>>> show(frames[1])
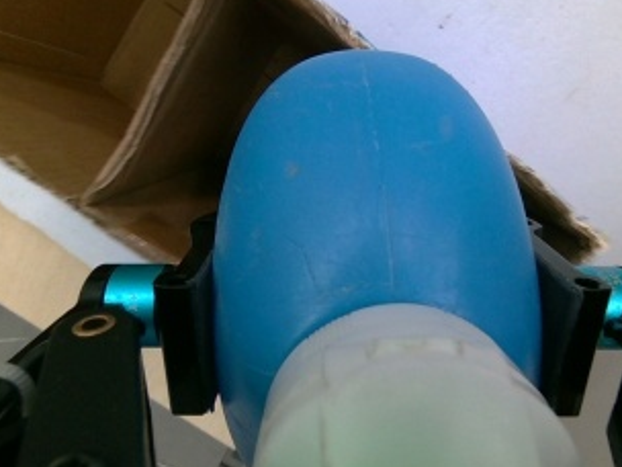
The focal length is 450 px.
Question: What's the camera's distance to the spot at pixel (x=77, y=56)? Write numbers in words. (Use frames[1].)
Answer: Twenty-six centimetres.

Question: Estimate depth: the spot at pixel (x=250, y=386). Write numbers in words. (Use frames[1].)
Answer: Eight centimetres.

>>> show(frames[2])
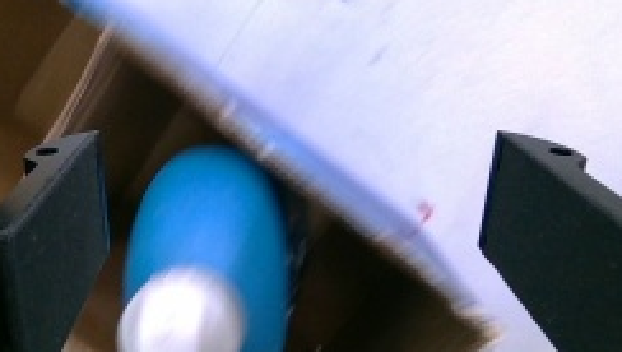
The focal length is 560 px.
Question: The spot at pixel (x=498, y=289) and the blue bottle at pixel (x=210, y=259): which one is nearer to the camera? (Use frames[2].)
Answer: The blue bottle at pixel (x=210, y=259).

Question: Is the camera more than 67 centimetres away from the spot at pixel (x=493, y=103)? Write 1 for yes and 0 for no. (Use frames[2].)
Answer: 0

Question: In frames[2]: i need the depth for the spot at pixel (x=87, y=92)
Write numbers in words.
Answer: Seventeen centimetres.

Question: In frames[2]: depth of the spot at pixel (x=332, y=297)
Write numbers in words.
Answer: Thirty-four centimetres.

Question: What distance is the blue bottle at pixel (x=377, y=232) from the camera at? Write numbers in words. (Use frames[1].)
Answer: Seven centimetres.

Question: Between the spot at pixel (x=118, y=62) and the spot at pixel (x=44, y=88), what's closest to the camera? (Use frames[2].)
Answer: The spot at pixel (x=118, y=62).

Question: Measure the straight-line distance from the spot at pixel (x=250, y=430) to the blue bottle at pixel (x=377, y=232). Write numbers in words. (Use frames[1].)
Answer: Four centimetres.

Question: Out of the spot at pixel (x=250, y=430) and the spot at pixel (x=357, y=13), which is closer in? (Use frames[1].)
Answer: The spot at pixel (x=250, y=430).

